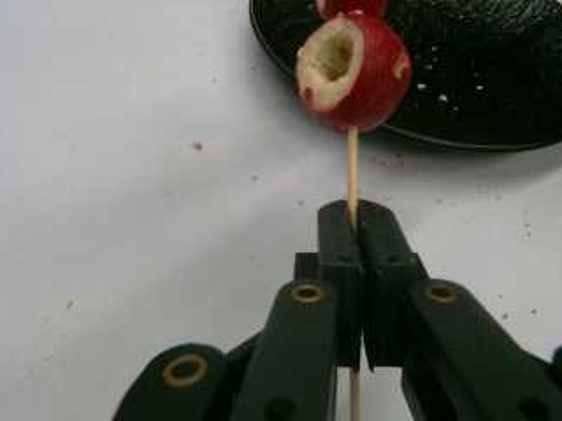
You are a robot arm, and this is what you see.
1. What's the camera's distance to the plate at (501, 79) in millimeters? No need to be exact. Format: JSON
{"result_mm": 207}
2. How far is point (376, 109) from me, looking through this camera in millimeters? No need to be exact. Format: JSON
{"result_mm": 91}
3. How long would a straight line from point (494, 100) to the plate at (501, 79) be in millimeters? No need to be exact. Format: JSON
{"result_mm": 23}
4. Point (357, 318) or point (53, 385), which one's closer? Format: JSON
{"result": "point (357, 318)"}
5. Who's farther from the camera here, point (494, 100) or point (48, 200)? Format: JSON
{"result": "point (494, 100)"}
6. Is it the case that point (99, 288) lies farther from the camera than point (359, 78)? Format: JSON
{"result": true}
